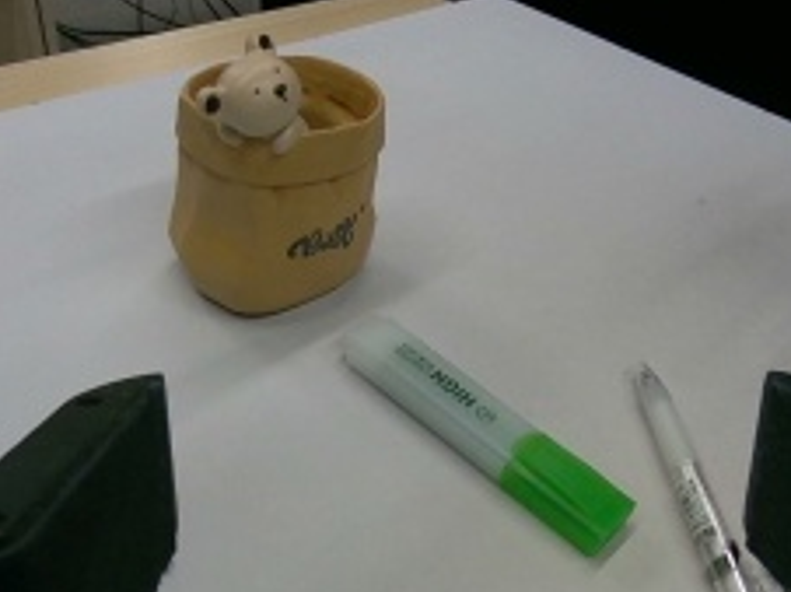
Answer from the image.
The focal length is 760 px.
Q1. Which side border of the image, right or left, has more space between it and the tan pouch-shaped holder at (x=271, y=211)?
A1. right

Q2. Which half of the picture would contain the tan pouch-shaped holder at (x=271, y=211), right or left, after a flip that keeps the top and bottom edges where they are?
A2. right

